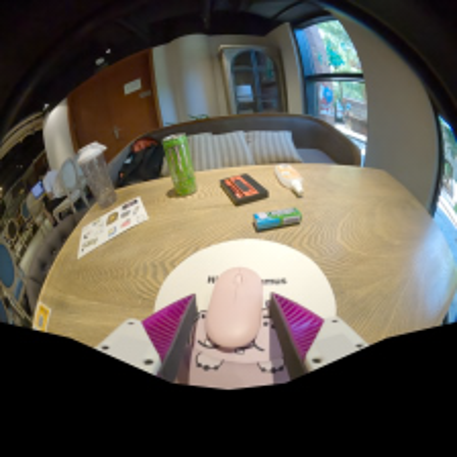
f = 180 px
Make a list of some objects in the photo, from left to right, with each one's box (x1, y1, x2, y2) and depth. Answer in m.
- clear plastic cup: [78, 143, 116, 208], 0.359 m
- white sticker sheet: [78, 198, 149, 259], 0.405 m
- gray sofa: [108, 114, 361, 184], 1.194 m
- black backpack: [116, 139, 165, 188], 1.135 m
- round white mouse pad: [155, 239, 337, 318], 0.227 m
- green drink can: [161, 135, 196, 196], 0.357 m
- striped pillow: [161, 133, 212, 177], 1.159 m
- pink computer mouse: [206, 267, 263, 349], 0.167 m
- striped pillow: [206, 131, 255, 169], 1.103 m
- black red cassette tape: [220, 173, 269, 206], 0.392 m
- striped pillow: [245, 131, 302, 165], 1.099 m
- blue green gum pack: [253, 208, 302, 231], 0.289 m
- white glue bottle: [275, 163, 304, 196], 0.405 m

